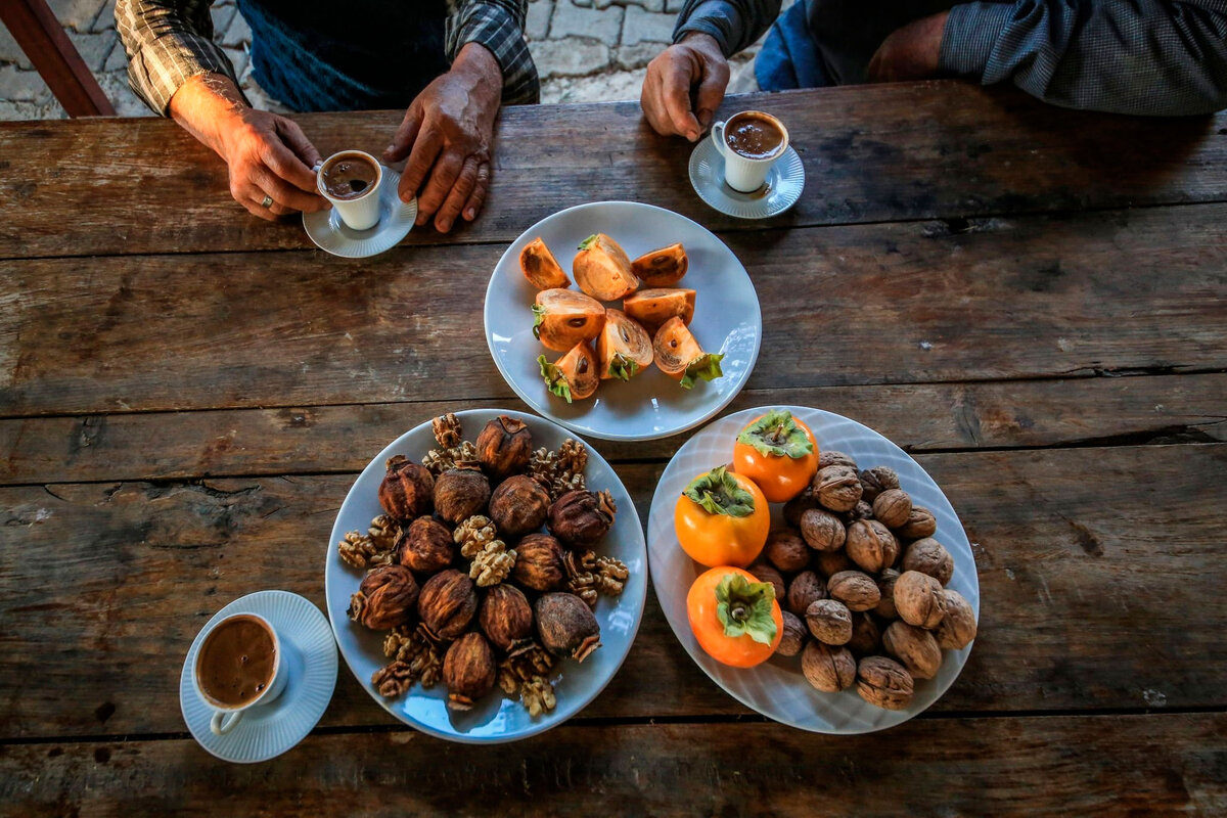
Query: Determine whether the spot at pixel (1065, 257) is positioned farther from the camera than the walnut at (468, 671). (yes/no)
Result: yes
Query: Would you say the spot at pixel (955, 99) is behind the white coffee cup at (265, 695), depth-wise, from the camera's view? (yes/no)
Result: yes
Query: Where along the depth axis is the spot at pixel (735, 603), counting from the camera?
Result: 21.8 inches
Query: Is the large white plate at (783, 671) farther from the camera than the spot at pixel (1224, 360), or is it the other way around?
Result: the spot at pixel (1224, 360)
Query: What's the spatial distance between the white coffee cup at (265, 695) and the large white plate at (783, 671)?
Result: 13.5 inches
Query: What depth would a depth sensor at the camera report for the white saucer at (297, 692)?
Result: 22.6 inches
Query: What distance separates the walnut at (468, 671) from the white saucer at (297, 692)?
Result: 5.0 inches
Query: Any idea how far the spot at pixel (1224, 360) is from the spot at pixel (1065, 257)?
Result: 6.2 inches
